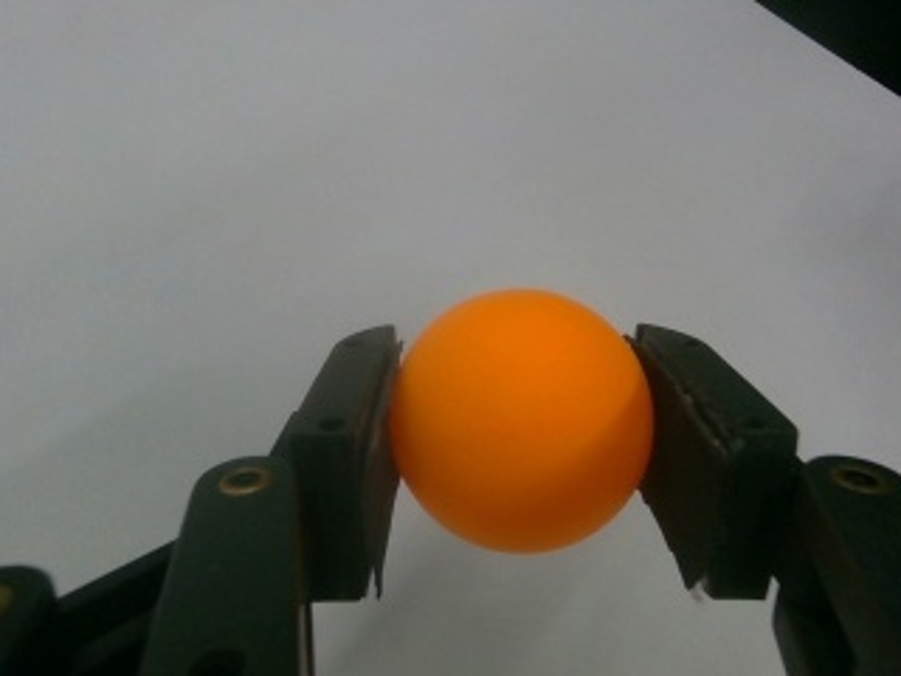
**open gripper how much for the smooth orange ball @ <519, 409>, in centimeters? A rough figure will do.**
About 3 centimeters

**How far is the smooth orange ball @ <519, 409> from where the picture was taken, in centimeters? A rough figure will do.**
About 7 centimeters

